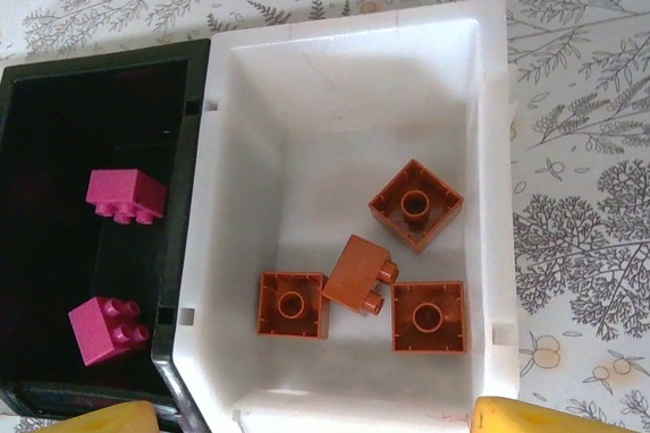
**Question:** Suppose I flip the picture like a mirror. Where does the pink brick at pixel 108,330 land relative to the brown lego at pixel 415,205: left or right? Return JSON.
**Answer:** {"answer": "right"}

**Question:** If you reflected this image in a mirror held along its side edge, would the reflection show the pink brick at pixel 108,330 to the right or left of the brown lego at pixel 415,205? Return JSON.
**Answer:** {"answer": "right"}

